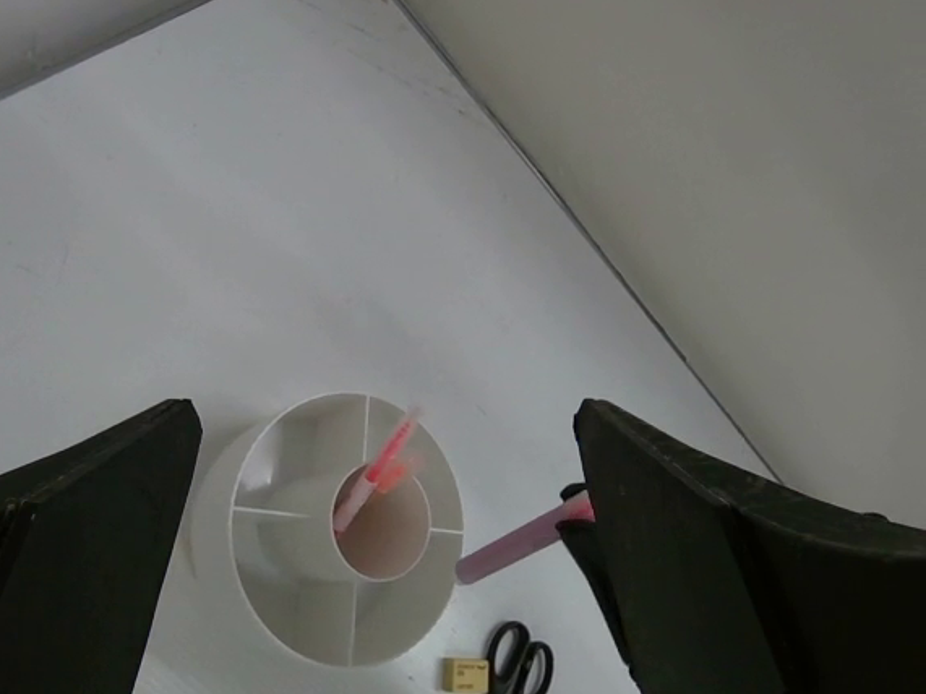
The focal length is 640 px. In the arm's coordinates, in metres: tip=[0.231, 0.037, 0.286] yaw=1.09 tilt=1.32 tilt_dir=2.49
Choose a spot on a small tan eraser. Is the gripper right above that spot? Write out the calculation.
Small tan eraser: at (466, 675)
Where the gripper would land: (132, 518)
Error right in the image ~ 0.239 m
Error up in the image ~ -0.097 m
Image right, in the arm's axes = (cos(yaw), sin(yaw)) = (cos(1.09), sin(1.09)) = (0.462, 0.887)
Image up, in the arm's axes = (-sin(yaw), cos(yaw)) = (-0.887, 0.462)
Move = error right * image right + error up * image up = 0.239 * (0.462, 0.887) + (-0.097) * (-0.887, 0.462) = (0.196, 0.167) m
Target = tip + move = (0.231, 0.037) + (0.196, 0.167) = (0.427, 0.204) m
Distance to move = sqrt(0.196**2 + 0.167**2) = 0.257 m
Lined up (within 0.02 m)? 0.257 >= 0.02, so no
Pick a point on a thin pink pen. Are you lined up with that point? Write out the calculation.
Thin pink pen: at (531, 537)
Where the gripper would land: (132, 518)
Error right in the image ~ 0.127 m
Error up in the image ~ -0.018 m
Image right, in the arm's axes = (cos(yaw), sin(yaw)) = (cos(1.09), sin(1.09)) = (0.462, 0.887)
Image up, in the arm's axes = (-sin(yaw), cos(yaw)) = (-0.887, 0.462)
Move = error right * image right + error up * image up = 0.127 * (0.462, 0.887) + (-0.018) * (-0.887, 0.462) = (0.075, 0.104) m
Target = tip + move = (0.231, 0.037) + (0.075, 0.104) = (0.306, 0.141) m
Distance to move = sqrt(0.075**2 + 0.104**2) = 0.128 m
Lined up (within 0.02 m)? 0.128 >= 0.02, so no
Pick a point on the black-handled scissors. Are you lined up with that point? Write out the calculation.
Black-handled scissors: at (516, 691)
Where the gripper would land: (132, 518)
Error right in the image ~ 0.295 m
Error up in the image ~ -0.113 m
Image right, in the arm's axes = (cos(yaw), sin(yaw)) = (cos(1.09), sin(1.09)) = (0.462, 0.887)
Image up, in the arm's axes = (-sin(yaw), cos(yaw)) = (-0.887, 0.462)
Move = error right * image right + error up * image up = 0.295 * (0.462, 0.887) + (-0.113) * (-0.887, 0.462) = (0.237, 0.209) m
Target = tip + move = (0.231, 0.037) + (0.237, 0.209) = (0.468, 0.246) m
Distance to move = sqrt(0.237**2 + 0.209**2) = 0.316 m
Lined up (within 0.02 m)? 0.316 >= 0.02, so no
